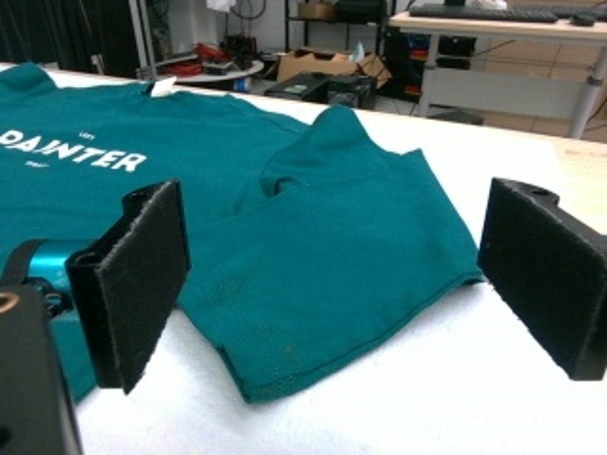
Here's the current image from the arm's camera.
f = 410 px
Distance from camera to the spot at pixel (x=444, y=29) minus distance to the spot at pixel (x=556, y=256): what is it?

124.2 cm

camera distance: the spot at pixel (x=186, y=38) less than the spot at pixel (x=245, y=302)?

no

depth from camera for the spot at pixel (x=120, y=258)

7.5 cm

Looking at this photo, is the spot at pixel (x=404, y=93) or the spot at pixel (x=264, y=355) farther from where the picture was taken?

the spot at pixel (x=404, y=93)

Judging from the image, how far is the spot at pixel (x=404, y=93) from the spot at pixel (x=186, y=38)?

136.2 cm

